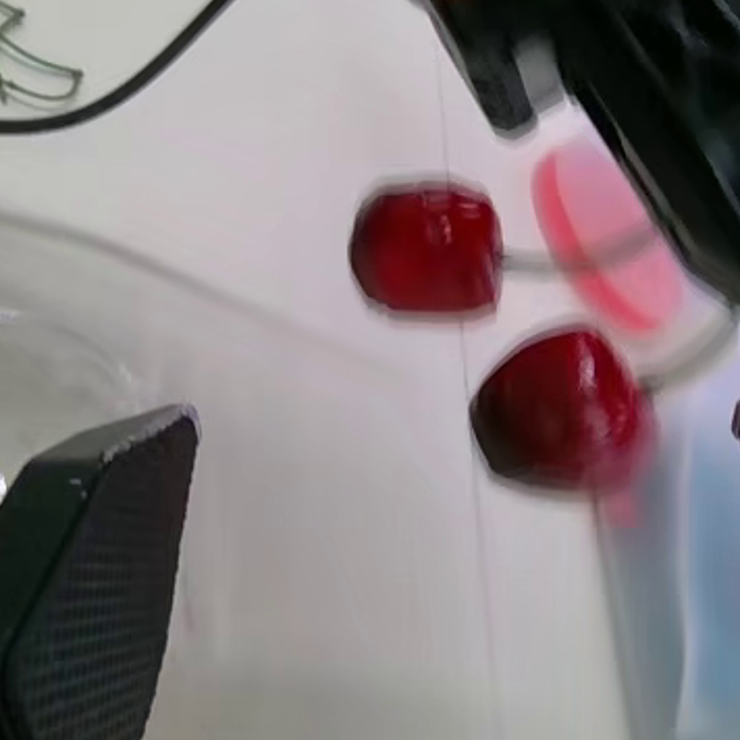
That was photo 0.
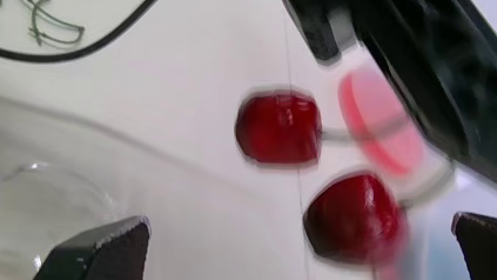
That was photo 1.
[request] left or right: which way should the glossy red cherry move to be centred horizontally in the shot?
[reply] Left.
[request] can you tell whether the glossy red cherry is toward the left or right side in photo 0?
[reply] Right.
